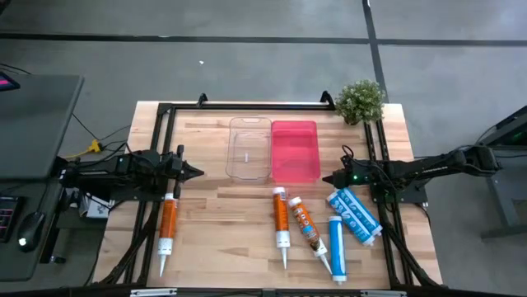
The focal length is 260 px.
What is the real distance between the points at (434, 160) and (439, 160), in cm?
1.3
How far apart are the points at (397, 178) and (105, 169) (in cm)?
93.2
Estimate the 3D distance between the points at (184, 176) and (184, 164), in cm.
4.3
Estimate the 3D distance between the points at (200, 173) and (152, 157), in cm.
18.6
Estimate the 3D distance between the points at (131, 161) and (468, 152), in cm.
104.6
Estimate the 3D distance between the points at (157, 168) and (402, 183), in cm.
81.9
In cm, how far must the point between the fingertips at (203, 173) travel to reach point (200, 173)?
1.5
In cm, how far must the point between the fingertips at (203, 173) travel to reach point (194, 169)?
3.7
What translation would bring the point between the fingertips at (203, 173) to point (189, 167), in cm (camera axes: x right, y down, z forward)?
-4.3, -2.3, -2.6
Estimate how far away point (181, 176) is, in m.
0.885
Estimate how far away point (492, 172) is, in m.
0.749
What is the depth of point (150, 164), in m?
0.781
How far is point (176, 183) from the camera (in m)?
0.886
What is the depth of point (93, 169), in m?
0.835
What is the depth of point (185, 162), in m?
0.898
